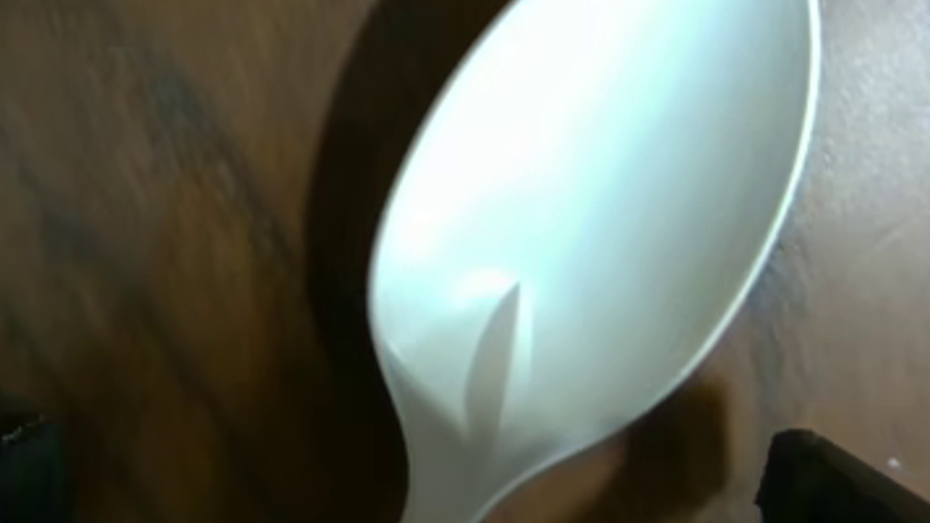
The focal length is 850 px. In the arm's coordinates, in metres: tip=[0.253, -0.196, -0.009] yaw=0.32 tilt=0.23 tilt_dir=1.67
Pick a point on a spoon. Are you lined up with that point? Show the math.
Spoon: at (599, 179)
Spot straight below the gripper: (405, 490)
Gap right in the image ≈ 0.019 m
Gap up in the image ≈ 0.036 m
Image right, in the arm's axes = (cos(yaw), sin(yaw)) = (cos(0.32), sin(0.32)) = (0.949, 0.315)
Image up, in the arm's axes = (-sin(yaw), cos(yaw)) = (-0.315, 0.949)
Move = gap right · image right + gap up · image up = 0.019 · (0.949, 0.315) + 0.036 · (-0.315, 0.949) = (0.007, 0.040) m
Goal = tip + move = (0.253, -0.196) + (0.007, 0.040) = (0.260, -0.156) m
Length of the move = √(0.007² + 0.040²) = 0.041 m
Lined up (within 0.02 m)? 0.041 ≥ 0.02, so no
